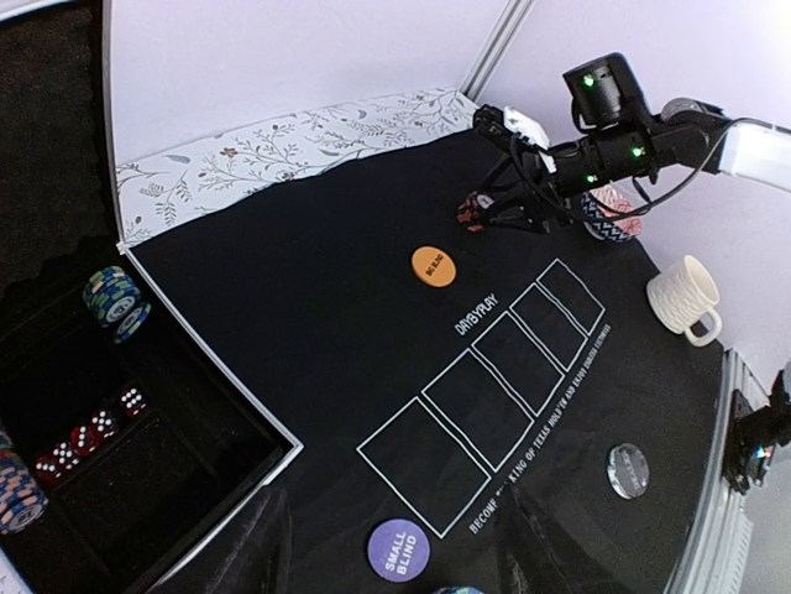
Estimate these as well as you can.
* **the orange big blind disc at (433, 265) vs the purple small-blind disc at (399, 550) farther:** orange big blind disc
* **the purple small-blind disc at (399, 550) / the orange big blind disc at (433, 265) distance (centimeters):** 27
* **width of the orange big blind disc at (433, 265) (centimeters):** 5
